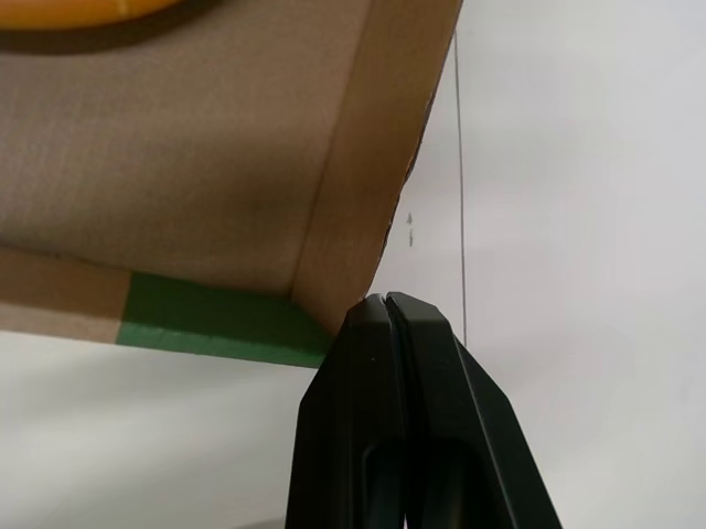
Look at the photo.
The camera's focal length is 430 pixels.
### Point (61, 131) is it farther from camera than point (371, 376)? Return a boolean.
true

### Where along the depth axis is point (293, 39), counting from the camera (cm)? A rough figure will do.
Approximately 12 cm.

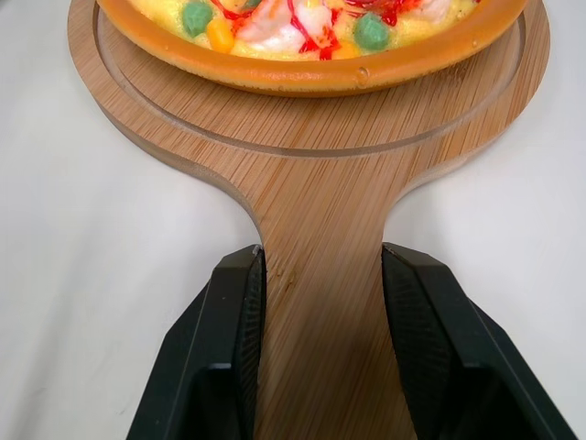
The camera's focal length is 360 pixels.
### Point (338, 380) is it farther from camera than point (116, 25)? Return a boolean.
false

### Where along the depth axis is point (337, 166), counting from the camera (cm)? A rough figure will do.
Approximately 11 cm.

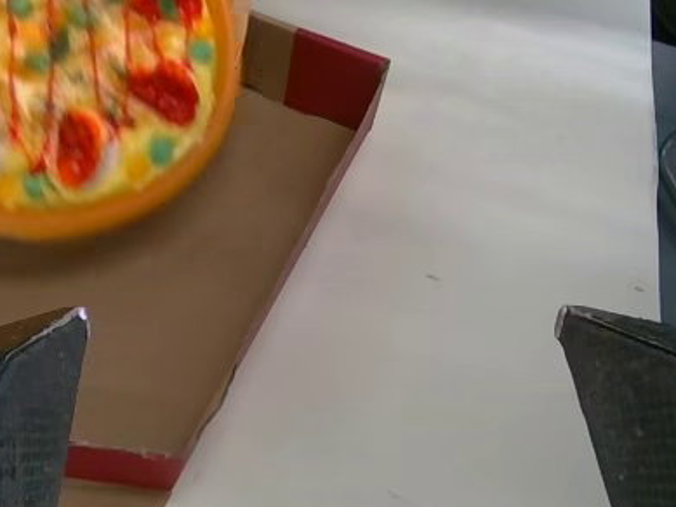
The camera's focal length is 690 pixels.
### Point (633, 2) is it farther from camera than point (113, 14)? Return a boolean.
true

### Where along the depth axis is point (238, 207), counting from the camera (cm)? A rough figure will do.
Approximately 31 cm.

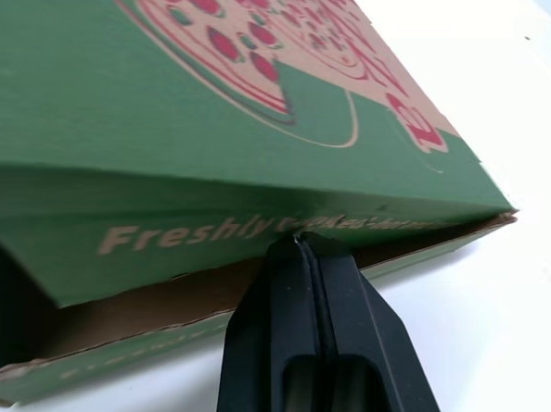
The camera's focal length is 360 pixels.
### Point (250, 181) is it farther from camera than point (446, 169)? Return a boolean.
false

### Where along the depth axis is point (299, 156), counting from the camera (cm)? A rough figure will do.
Approximately 8 cm.

